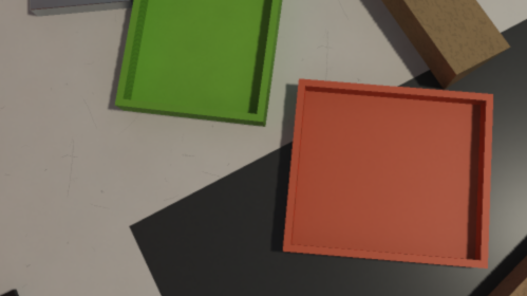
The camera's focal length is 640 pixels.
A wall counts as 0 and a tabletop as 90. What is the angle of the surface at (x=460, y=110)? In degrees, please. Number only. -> 90
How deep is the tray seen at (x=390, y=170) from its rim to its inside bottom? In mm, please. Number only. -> 16
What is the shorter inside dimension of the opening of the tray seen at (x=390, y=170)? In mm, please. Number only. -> 107
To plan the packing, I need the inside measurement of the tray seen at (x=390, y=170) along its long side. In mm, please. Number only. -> 125
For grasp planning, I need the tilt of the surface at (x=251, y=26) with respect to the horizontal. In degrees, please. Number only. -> 0
